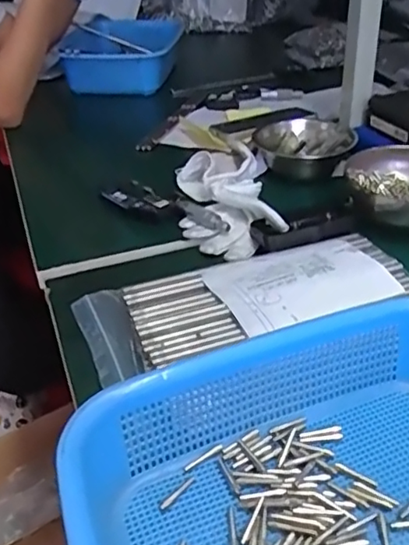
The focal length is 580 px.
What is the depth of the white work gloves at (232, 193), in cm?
67.4
